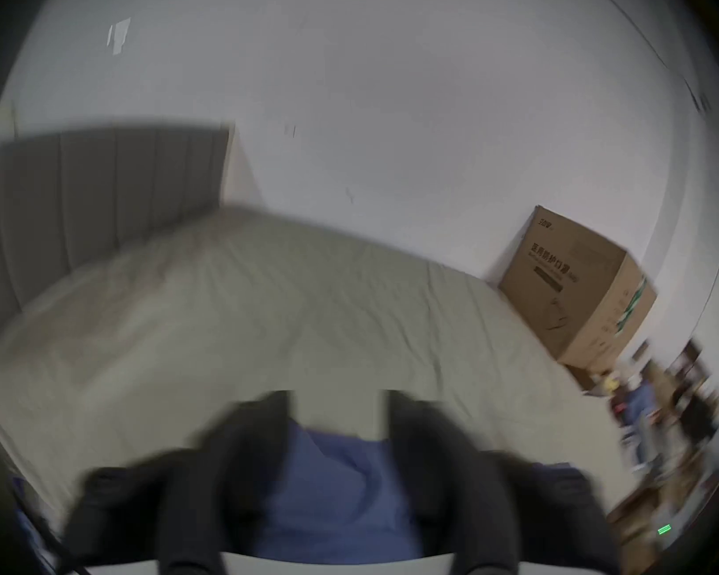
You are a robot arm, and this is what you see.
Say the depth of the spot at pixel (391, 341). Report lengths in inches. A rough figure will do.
I'd estimate 21 inches.
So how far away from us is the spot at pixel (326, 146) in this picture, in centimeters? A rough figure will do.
93 centimeters from the camera.
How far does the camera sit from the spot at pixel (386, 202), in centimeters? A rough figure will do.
105 centimeters or so.
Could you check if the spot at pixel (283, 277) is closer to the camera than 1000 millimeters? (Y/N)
Y
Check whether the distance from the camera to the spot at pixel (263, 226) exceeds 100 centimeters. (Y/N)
N
